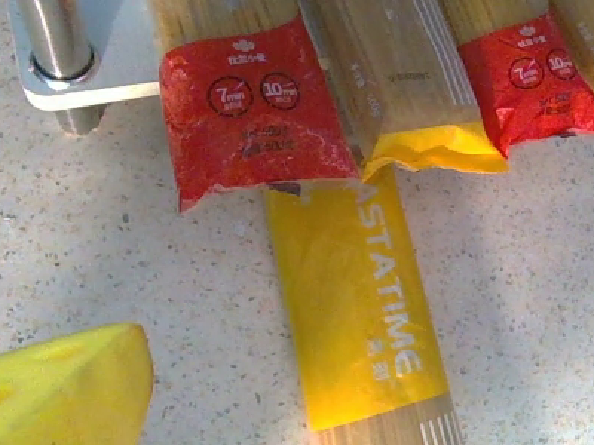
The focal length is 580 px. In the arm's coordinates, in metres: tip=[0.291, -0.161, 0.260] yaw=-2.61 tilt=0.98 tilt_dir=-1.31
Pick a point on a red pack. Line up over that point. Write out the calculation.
Red pack: at (248, 107)
Going straight down, the gripper lands at: (214, 406)
Offset right in the picture ≈ -0.009 m, after correcting for the viewing angle (in raw pixels, the point is right of the landing spot)
Offset up in the picture ≈ 0.126 m
Picture right, in the arm's axes = (cos(yaw), sin(yaw)) = (cos(-2.61), sin(-2.61)) = (-0.862, -0.507)
Picture up, in the arm's axes = (-sin(yaw), cos(yaw)) = (0.507, -0.862)
Move = offset right * picture right + offset up * picture up = -0.009 * (-0.862, -0.507) + 0.126 * (0.507, -0.862) = (0.072, -0.104) m
Goal = tip + move = (0.291, -0.161) + (0.072, -0.104) = (0.363, -0.265) m
Length of the move = sqrt(0.072^2 + (-0.104)^2) = 0.126 m
Lined up before the move (within 0.02 m)? 0.126 >= 0.02, so no
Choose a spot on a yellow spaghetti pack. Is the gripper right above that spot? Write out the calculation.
Yellow spaghetti pack: at (400, 80)
Going straight down, the gripper lands at: (214, 406)
Offset right in the picture ≈ 0.067 m
Offset up in the picture ≈ 0.157 m
Picture right, in the arm's axes = (cos(yaw), sin(yaw)) = (cos(-2.61), sin(-2.61)) = (-0.862, -0.507)
Picture up, in the arm's axes = (-sin(yaw), cos(yaw)) = (0.507, -0.862)
Move = offset right * picture right + offset up * picture up = 0.067 * (-0.862, -0.507) + 0.157 * (0.507, -0.862) = (0.022, -0.169) m
Goal = tip + move = (0.291, -0.161) + (0.022, -0.169) = (0.313, -0.330) m
Length of the move = sqrt(0.022^2 + (-0.169)^2) = 0.170 m
Lined up (within 0.02 m)? 0.170 >= 0.02, so no
